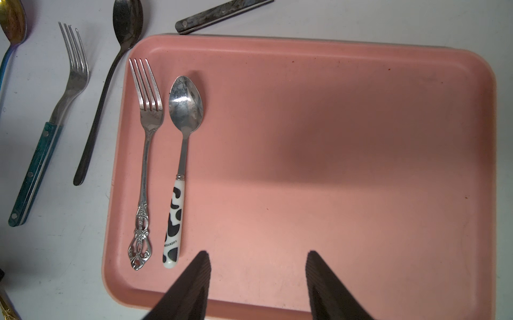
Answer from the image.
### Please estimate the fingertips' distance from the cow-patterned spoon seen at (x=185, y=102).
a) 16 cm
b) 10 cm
a) 16 cm

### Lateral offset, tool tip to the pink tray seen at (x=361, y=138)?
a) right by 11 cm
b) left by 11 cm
a) right by 11 cm

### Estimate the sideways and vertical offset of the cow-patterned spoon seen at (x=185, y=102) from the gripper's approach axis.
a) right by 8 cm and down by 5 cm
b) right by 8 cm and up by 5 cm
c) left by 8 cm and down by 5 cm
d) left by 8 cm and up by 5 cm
d) left by 8 cm and up by 5 cm

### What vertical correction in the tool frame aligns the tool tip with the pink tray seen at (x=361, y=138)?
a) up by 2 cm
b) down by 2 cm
a) up by 2 cm

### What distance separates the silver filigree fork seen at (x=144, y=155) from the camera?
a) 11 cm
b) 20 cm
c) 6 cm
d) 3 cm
b) 20 cm

